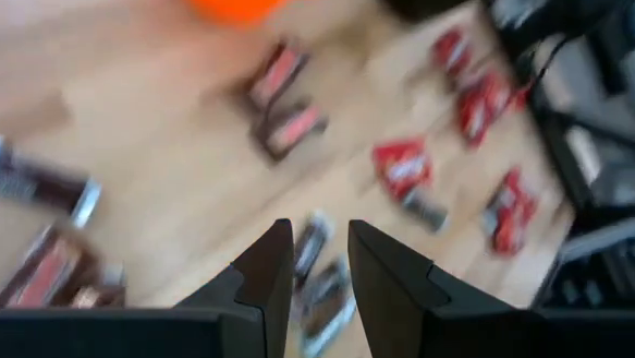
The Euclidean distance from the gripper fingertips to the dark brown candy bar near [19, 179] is 23.1 centimeters.
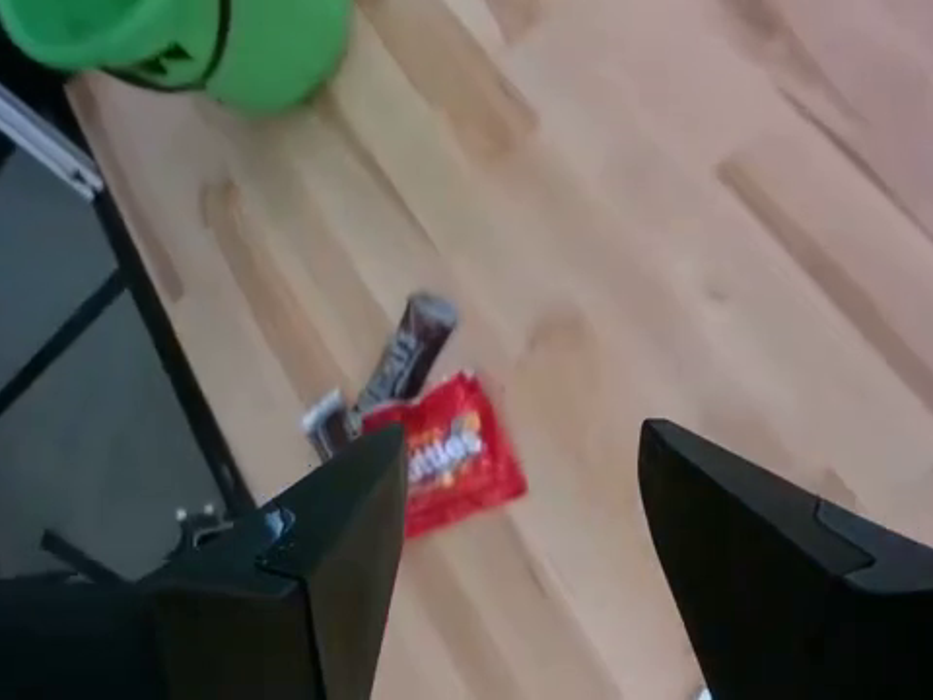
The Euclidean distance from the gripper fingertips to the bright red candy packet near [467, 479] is 21.8 centimeters.
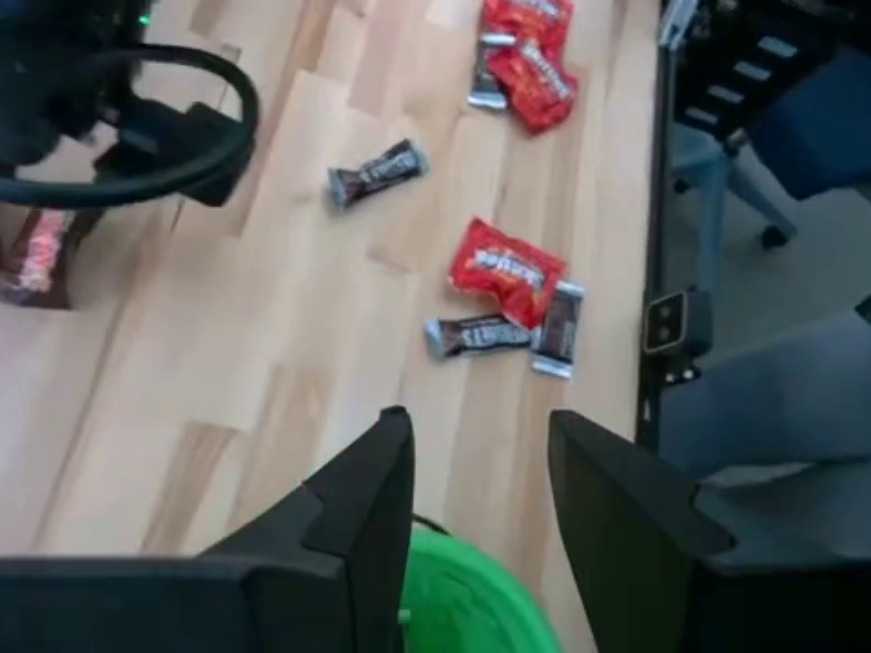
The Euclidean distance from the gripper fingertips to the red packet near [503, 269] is 34.3 centimeters.
